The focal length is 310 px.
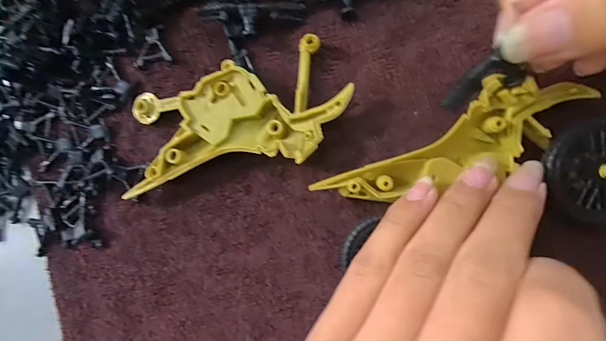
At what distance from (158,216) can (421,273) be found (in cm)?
11.9

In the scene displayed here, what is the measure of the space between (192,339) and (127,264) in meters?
0.047

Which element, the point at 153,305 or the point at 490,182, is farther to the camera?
the point at 153,305

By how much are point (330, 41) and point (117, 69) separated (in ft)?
0.351

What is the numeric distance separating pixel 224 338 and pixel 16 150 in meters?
0.138

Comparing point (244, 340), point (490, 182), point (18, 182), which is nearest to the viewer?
point (490, 182)

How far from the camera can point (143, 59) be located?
0.501ft

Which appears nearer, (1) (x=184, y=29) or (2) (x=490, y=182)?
(2) (x=490, y=182)

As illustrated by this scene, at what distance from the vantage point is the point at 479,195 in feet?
0.361

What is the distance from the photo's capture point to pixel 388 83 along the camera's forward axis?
0.137 metres

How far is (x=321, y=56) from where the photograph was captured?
0.464 ft

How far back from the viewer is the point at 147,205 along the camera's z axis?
5.84 inches

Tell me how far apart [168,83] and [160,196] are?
0.055 m

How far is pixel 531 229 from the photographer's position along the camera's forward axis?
9.7 centimetres

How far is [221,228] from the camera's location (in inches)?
5.63

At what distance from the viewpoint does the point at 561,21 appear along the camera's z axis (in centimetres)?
8.5

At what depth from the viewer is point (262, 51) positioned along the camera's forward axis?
0.480 feet

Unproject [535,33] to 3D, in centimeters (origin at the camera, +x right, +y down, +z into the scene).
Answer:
(6.6, -3.9, 8.8)

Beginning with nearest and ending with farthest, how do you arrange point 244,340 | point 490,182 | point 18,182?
point 490,182, point 244,340, point 18,182

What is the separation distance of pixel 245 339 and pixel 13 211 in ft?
0.448

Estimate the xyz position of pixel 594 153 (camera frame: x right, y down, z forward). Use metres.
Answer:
(0.109, -0.006, 0.115)

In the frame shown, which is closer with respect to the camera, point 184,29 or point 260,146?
point 260,146

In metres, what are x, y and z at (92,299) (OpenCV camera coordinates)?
(-0.101, 0.062, 0.148)
